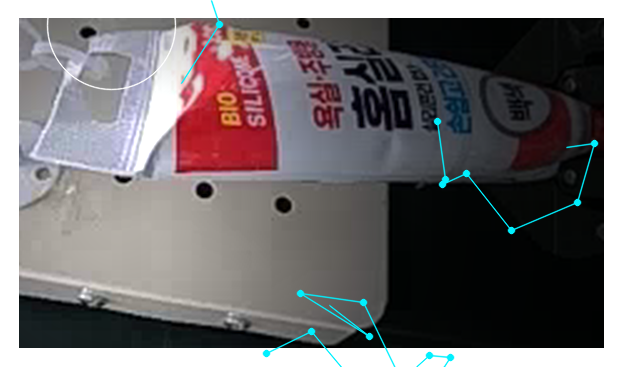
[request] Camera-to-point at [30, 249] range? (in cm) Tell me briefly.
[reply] About 16.9 centimeters.
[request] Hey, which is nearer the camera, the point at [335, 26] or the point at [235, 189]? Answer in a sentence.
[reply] The point at [235, 189] is closer.
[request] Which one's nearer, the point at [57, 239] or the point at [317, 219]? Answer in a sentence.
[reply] The point at [57, 239] sits closer.
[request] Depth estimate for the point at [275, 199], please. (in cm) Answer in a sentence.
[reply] The camera is 19.8 centimeters from the point at [275, 199].
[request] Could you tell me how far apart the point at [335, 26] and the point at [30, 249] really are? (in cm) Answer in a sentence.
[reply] It comes to 15.4 centimeters.
